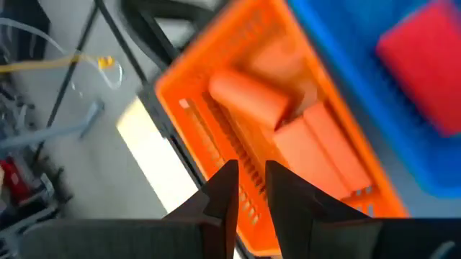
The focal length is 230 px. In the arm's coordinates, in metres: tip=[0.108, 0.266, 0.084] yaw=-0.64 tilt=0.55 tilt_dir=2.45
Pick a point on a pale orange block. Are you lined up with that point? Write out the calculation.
Pale orange block: at (322, 124)
Spot straight below the gripper: (294, 135)
Error right in the image ~ 0.019 m
Error up in the image ~ 0.012 m
Image right, in the arm's axes = (cos(yaw), sin(yaw)) = (cos(-0.64), sin(-0.64)) = (0.802, -0.597)
Image up, in the arm's axes = (-sin(yaw), cos(yaw)) = (0.597, 0.802)
Move = error right * image right + error up * image up = 0.019 * (0.802, -0.597) + 0.012 * (0.597, 0.802) = (0.022, -0.002) m
New position = tip + move = (0.108, 0.266) + (0.022, -0.002) = (0.130, 0.264) m
Distance to move = sqrt(0.022**2 + (-0.002)**2) = 0.022 m
Lined up (within 0.02 m)? 0.022 >= 0.02, so no
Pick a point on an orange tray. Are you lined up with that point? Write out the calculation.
Orange tray: at (253, 42)
Spot straight below the gripper: (294, 135)
Error right in the image ~ -0.042 m
Error up in the image ~ 0.062 m
Image right, in the arm's axes = (cos(yaw), sin(yaw)) = (cos(-0.64), sin(-0.64)) = (0.802, -0.597)
Image up, in the arm's axes = (-sin(yaw), cos(yaw)) = (0.597, 0.802)
Move = error right * image right + error up * image up = -0.042 * (0.802, -0.597) + 0.062 * (0.597, 0.802) = (0.003, 0.075) m
New position = tip + move = (0.108, 0.266) + (0.003, 0.075) = (0.111, 0.341) m
Distance to move = sqrt(0.003**2 + 0.075**2) = 0.075 m
Lined up (within 0.02 m)? 0.075 >= 0.02, so no
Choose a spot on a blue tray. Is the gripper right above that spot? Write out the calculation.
Blue tray: at (344, 24)
Spot straight below the gripper: (294, 135)
Error right in the image ~ 0.021 m
Error up in the image ~ 0.069 m
Image right, in the arm's axes = (cos(yaw), sin(yaw)) = (cos(-0.64), sin(-0.64)) = (0.802, -0.597)
Image up, in the arm's axes = (-sin(yaw), cos(yaw)) = (0.597, 0.802)
Move = error right * image right + error up * image up = 0.021 * (0.802, -0.597) + 0.069 * (0.597, 0.802) = (0.058, 0.043) m
New position = tip + move = (0.108, 0.266) + (0.058, 0.043) = (0.166, 0.309) m
Distance to move = sqrt(0.058**2 + 0.043**2) = 0.072 m
Lined up (within 0.02 m)? 0.072 >= 0.02, so no
